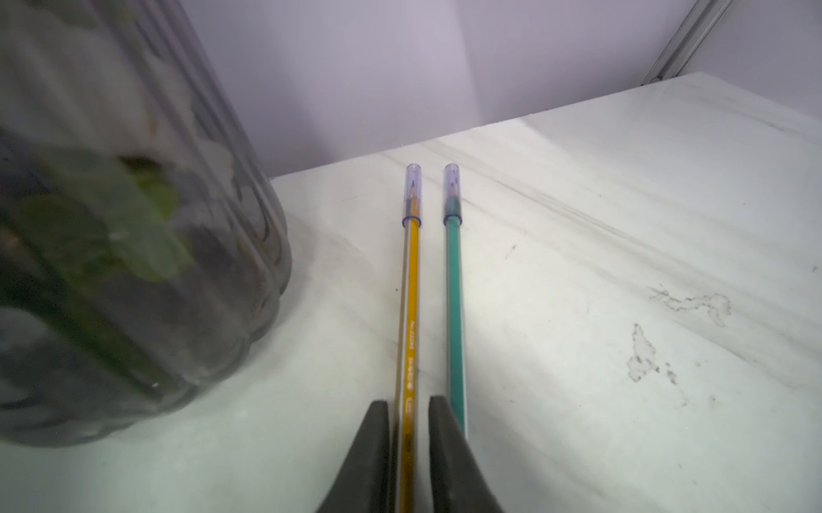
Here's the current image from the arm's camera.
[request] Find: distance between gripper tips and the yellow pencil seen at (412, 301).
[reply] about 4.6 cm
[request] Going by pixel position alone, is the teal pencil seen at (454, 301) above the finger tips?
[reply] yes
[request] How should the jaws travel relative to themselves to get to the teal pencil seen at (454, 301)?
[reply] right 2.1 cm, up 0.8 cm and forward 4.8 cm
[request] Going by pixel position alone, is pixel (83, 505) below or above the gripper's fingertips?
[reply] below
